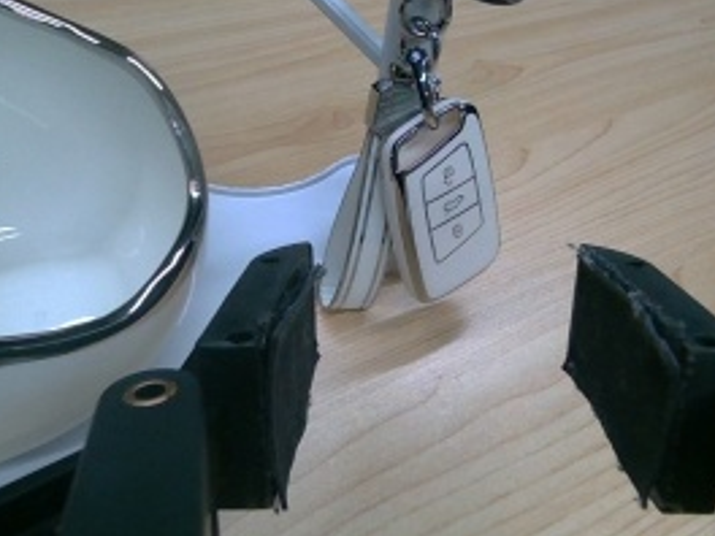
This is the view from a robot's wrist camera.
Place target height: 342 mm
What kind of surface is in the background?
A light wood-grain surface

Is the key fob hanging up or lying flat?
Hanging up

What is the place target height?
342 mm

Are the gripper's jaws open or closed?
The gripper's jaws are open.

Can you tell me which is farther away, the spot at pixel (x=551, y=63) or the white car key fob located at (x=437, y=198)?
the spot at pixel (x=551, y=63)

